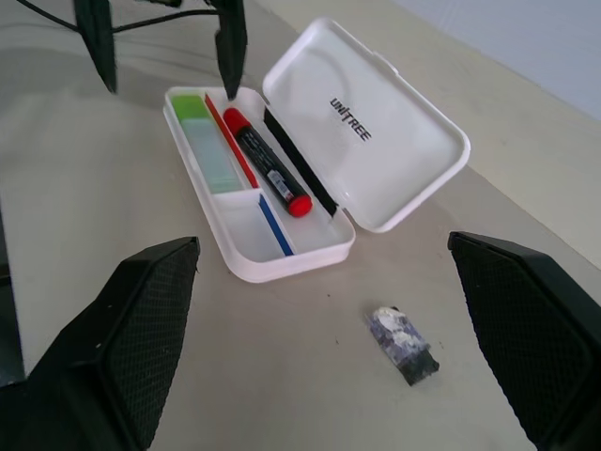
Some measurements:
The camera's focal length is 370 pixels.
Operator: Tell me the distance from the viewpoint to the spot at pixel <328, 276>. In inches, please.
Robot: approx. 9.5 in
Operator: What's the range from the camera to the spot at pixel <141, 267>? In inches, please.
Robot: approx. 2.9 in
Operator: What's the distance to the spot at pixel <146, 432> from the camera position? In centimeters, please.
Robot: approx. 6.7 cm
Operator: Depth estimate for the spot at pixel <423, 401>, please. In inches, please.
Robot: approx. 7.7 in
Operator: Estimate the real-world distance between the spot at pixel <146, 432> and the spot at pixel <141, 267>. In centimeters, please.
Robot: approx. 3.0 cm
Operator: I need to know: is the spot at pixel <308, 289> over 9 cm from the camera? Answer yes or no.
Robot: yes
